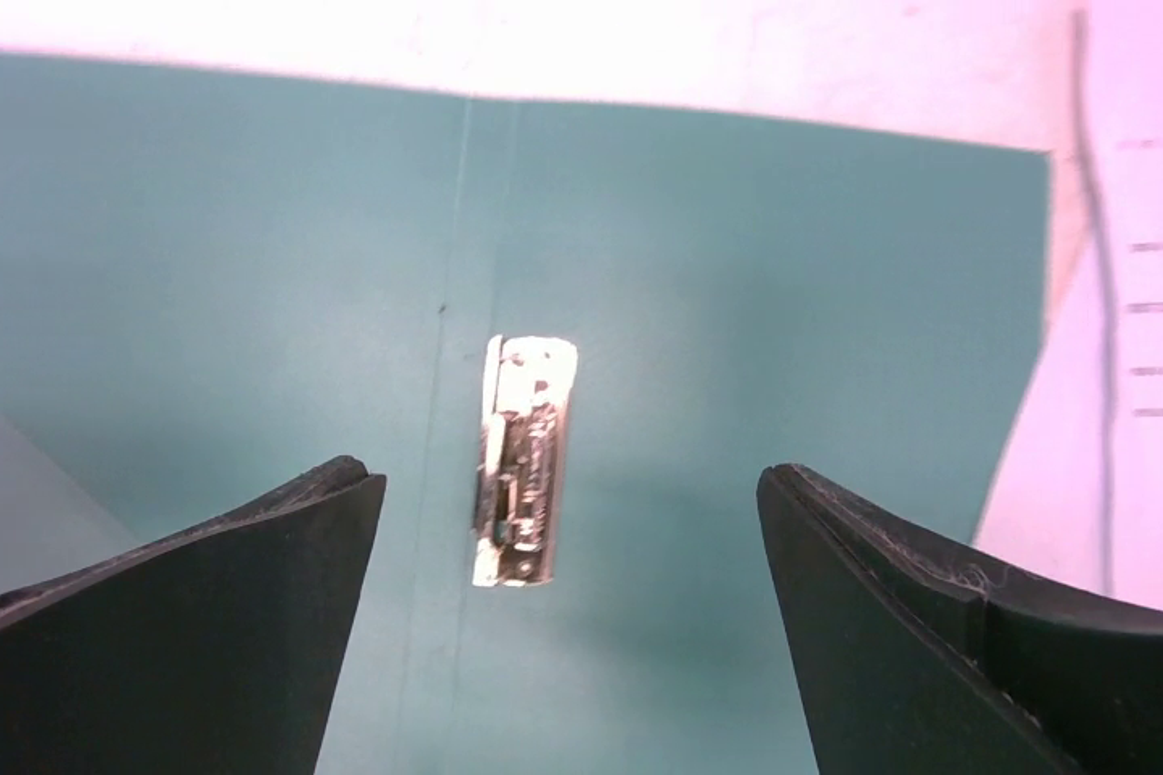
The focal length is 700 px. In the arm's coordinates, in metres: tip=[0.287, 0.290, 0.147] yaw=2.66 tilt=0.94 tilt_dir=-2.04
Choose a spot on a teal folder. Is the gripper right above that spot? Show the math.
Teal folder: at (230, 257)
Where the gripper would land: (574, 454)
Gap right in the image ≈ -0.148 m
Gap up in the image ≈ 0.084 m
Image right, in the arm's axes = (cos(yaw), sin(yaw)) = (cos(2.66), sin(2.66)) = (-0.886, 0.463)
Image up, in the arm's axes = (-sin(yaw), cos(yaw)) = (-0.463, -0.886)
Move = gap right × image right + gap up × image up = -0.148 × (-0.886, 0.463) + 0.084 × (-0.463, -0.886) = (0.092, -0.143) m
New position = tip + move = (0.287, 0.290) + (0.092, -0.143) = (0.379, 0.147) m
Length of the move = √(0.092² + (-0.143)²) = 0.170 m
Lined up (within 0.02 m)? 0.170 ≥ 0.02, so no
